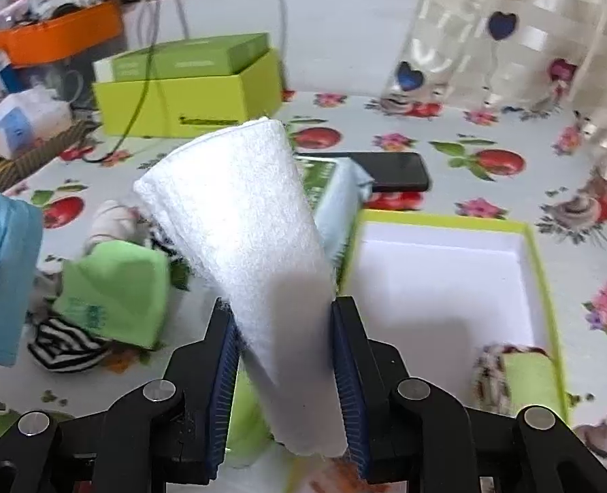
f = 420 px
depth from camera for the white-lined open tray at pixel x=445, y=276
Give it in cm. about 33.8 centimetres
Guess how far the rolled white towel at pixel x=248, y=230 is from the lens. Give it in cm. about 10.7 centimetres
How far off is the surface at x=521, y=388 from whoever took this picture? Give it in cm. about 21.0 centimetres
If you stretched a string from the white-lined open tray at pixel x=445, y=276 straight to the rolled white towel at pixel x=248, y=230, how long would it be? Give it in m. about 0.268 metres
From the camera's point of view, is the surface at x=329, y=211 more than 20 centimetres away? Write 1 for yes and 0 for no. 1
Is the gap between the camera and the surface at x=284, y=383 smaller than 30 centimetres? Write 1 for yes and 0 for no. 1
